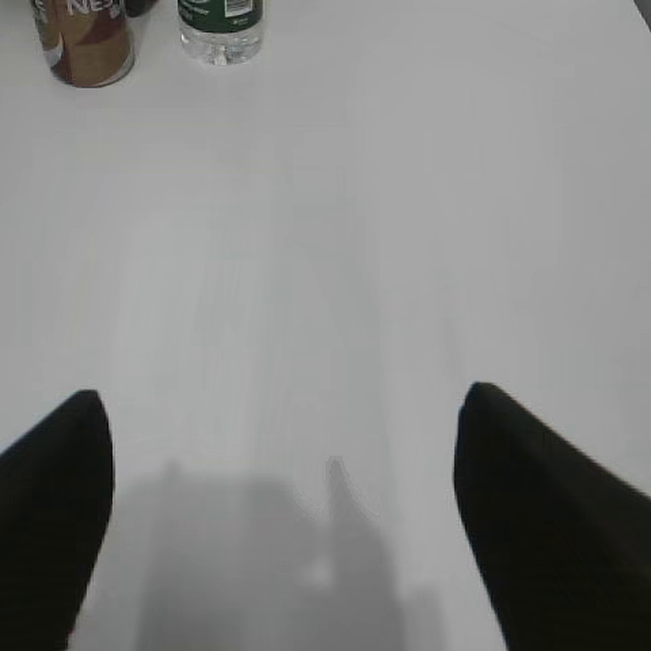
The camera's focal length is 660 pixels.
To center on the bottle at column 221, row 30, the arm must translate left.
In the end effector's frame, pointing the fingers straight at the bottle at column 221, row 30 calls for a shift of 3.0 cm left and 5.7 cm up.
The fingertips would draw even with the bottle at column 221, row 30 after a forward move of 28.2 cm.
